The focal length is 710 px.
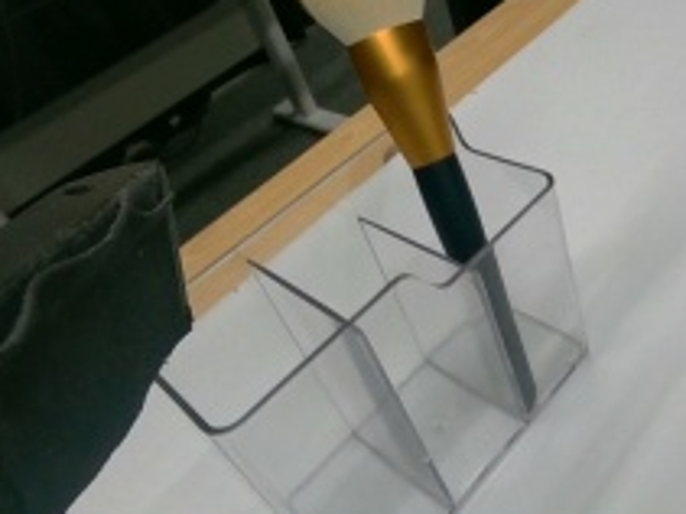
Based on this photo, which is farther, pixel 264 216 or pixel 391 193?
pixel 264 216

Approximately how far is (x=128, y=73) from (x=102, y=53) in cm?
12.8

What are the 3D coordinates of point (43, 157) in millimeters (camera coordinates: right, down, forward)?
(-630, -217, 1640)

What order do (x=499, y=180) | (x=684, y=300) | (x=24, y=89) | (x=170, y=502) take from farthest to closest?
(x=24, y=89), (x=170, y=502), (x=684, y=300), (x=499, y=180)

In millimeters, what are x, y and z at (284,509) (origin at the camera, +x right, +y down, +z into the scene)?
(-14, 67, 197)

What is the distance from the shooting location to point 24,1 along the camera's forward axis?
1.62m

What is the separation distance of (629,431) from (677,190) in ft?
0.45

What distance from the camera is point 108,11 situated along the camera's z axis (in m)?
1.75

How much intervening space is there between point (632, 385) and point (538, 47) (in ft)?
0.98

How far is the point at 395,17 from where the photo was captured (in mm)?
226

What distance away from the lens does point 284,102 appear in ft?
6.77

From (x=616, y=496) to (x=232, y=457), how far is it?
129mm

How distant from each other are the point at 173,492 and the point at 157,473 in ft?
0.05

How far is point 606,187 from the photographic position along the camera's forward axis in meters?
0.34

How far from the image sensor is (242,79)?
7.501 feet

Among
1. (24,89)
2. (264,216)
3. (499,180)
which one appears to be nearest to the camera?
(499,180)

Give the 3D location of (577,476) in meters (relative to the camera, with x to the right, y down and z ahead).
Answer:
(0.081, 0.076, 0.238)

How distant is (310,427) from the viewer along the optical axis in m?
0.19

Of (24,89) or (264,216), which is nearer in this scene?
(264,216)

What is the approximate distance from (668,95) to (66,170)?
1.53 metres

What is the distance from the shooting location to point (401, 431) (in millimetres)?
214

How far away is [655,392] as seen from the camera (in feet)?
0.82

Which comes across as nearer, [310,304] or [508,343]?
[310,304]
